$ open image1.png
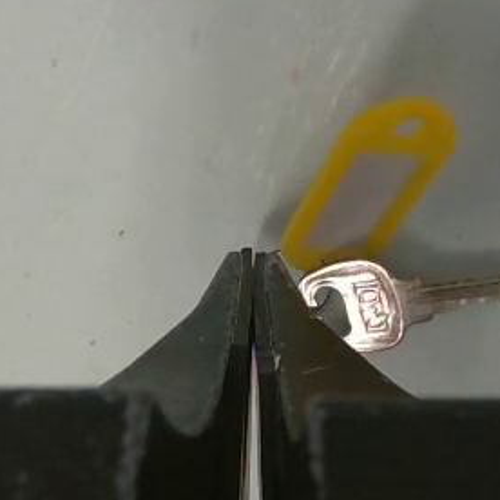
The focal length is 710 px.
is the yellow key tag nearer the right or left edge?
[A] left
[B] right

[B]

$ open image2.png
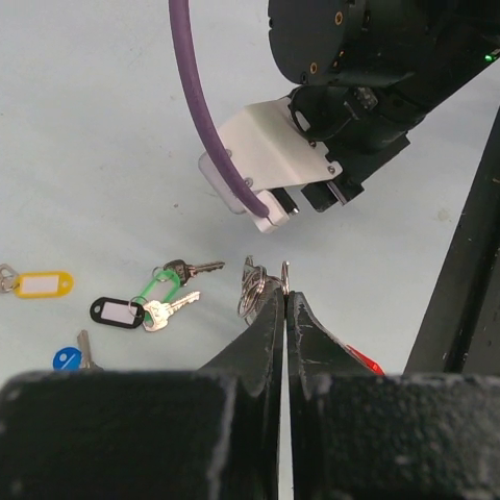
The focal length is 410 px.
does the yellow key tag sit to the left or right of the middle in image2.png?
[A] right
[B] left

[B]

